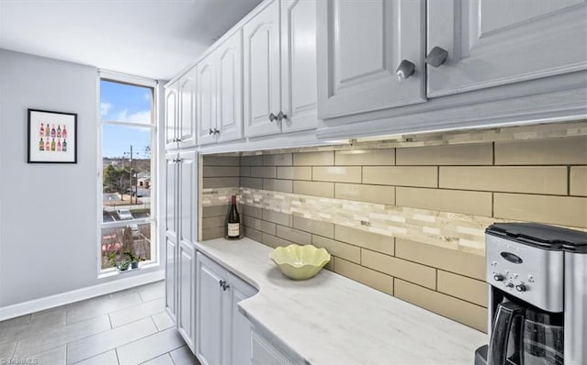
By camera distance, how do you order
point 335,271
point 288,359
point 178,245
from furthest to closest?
point 178,245 > point 335,271 > point 288,359

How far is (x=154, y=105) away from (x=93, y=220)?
163cm

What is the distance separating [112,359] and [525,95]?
2.93 m

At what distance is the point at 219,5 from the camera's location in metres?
1.95

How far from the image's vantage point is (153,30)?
7.64ft

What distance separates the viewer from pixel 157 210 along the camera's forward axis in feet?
12.6

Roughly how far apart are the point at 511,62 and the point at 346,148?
2.84 feet

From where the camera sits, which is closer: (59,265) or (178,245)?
(178,245)

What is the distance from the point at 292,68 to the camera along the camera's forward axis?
122 cm

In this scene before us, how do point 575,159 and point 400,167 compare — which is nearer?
point 575,159

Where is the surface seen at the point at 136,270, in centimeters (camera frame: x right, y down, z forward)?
(-199, 112, 360)

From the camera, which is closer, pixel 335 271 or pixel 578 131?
pixel 578 131

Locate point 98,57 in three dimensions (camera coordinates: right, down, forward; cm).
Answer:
(-200, -129, 292)

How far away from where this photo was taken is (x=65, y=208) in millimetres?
3114

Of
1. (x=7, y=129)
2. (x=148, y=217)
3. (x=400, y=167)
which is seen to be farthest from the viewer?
(x=148, y=217)

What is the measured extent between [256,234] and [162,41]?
6.29ft

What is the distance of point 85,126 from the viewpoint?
3.22 m

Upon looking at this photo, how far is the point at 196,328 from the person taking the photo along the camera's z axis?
204cm

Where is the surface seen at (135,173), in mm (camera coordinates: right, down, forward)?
(-2043, -113, 3680)

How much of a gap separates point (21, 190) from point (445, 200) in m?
3.77

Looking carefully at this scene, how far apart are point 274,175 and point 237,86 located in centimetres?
63

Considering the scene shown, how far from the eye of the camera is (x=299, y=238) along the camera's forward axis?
1.73 meters

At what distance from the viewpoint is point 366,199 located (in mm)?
1329
